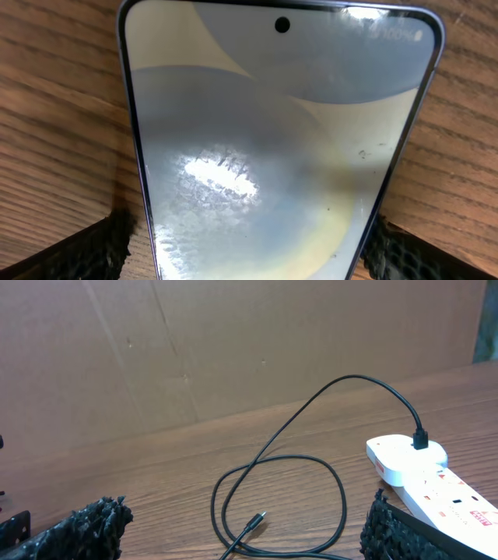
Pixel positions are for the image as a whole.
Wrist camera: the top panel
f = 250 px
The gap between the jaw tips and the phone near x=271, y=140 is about 4.1 cm.
